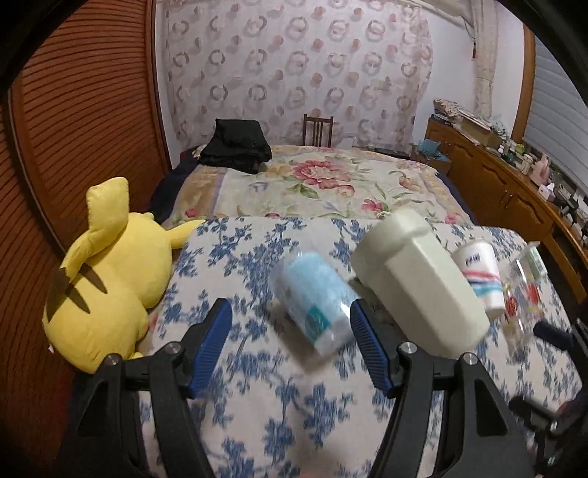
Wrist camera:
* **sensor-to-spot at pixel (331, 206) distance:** 0.80 m
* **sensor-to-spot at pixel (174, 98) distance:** 1.42 m
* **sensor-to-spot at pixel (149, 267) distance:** 0.40 m
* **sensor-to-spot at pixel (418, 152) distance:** 1.57 m
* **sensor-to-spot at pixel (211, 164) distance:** 0.92 m
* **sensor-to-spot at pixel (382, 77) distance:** 1.38 m
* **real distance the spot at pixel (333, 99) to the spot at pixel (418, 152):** 0.83 m
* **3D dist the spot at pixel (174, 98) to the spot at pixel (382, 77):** 1.75 m
